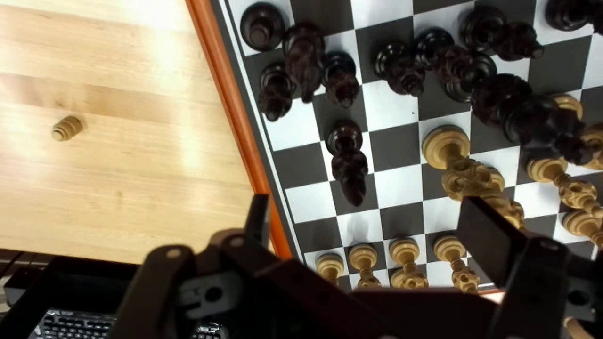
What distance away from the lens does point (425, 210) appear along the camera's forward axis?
316mm

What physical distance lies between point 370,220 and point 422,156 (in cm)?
7.8

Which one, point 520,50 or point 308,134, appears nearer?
point 520,50

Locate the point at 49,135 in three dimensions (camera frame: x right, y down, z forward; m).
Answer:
(-0.223, -0.030, 0.306)

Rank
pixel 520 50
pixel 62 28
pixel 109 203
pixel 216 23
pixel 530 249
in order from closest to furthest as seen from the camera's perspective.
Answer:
pixel 530 249 → pixel 520 50 → pixel 216 23 → pixel 62 28 → pixel 109 203

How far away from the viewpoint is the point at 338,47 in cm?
24.3

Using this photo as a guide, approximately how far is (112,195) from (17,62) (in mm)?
134

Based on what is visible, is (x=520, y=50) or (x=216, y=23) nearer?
(x=520, y=50)

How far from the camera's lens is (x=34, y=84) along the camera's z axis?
11.08 inches

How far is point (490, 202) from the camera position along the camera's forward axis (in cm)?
20.1

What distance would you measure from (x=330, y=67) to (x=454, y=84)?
0.293 feet

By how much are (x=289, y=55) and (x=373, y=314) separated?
0.512 ft

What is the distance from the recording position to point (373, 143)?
28.2cm

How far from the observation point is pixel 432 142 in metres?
0.270

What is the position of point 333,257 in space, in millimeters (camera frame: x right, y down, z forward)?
(31, 87, 342)

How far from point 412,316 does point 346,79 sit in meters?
0.150

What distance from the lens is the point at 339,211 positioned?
0.318 metres

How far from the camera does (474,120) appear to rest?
0.271 m

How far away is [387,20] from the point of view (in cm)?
23.3

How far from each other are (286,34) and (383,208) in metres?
0.174

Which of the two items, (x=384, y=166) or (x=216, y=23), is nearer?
(x=216, y=23)

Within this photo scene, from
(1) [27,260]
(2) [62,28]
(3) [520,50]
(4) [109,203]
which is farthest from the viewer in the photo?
(1) [27,260]

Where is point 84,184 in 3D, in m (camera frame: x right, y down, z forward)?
(-0.208, 0.014, 0.332)
